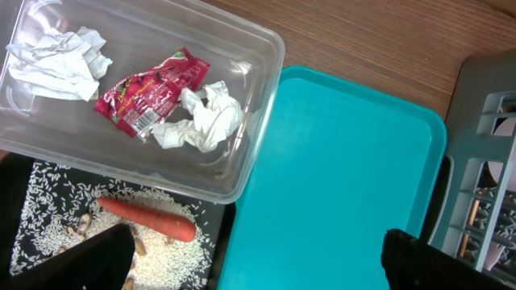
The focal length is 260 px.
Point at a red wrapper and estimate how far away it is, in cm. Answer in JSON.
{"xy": [149, 93], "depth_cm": 32.4}
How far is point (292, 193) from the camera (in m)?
0.388
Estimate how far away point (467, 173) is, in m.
0.376
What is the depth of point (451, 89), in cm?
42.6
